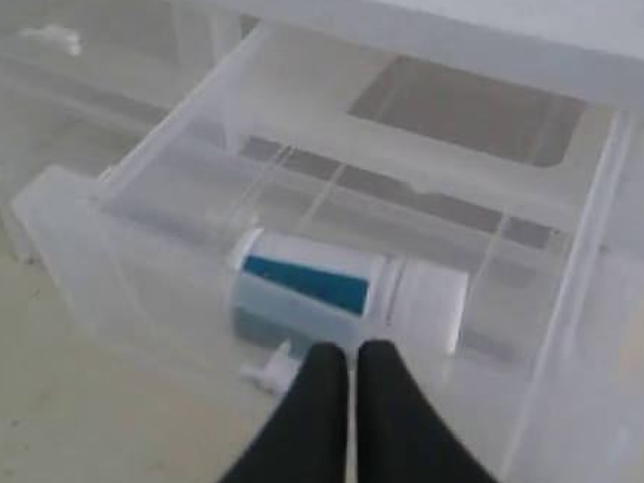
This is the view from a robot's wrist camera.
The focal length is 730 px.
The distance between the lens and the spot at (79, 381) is 0.425m.
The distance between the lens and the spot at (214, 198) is 0.354m.
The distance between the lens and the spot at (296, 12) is 0.258m.
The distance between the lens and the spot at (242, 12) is 0.269m.
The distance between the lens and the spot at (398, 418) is 0.091m.
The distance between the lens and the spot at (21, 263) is 0.496m.
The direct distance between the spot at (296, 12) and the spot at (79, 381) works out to 0.265m.
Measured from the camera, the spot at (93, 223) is 0.217m away.
